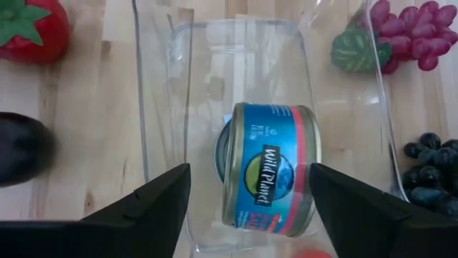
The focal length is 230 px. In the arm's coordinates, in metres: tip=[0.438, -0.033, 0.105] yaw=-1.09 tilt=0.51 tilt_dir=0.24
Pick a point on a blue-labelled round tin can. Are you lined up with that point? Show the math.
Blue-labelled round tin can: at (268, 178)
Spot straight below the gripper: (249, 171)
Offset right in the image ≈ 0.009 m
Offset up in the image ≈ -0.004 m
Image right, in the arm's axes = (cos(yaw), sin(yaw)) = (cos(-1.09), sin(-1.09)) = (0.462, -0.887)
Image up, in the arm's axes = (-sin(yaw), cos(yaw)) = (0.887, 0.462)
Move = offset right · image right + offset up · image up = 0.009 · (0.462, -0.887) + (-0.004) · (0.887, 0.462) = (0.001, -0.010) m
Goal = tip + move = (0.438, -0.033) + (0.001, -0.010) = (0.439, -0.043) m
Length of the move = √(0.001² + (-0.010)²) = 0.010 m
Lined up (within 0.02 m)? 0.010 < 0.02, so yes
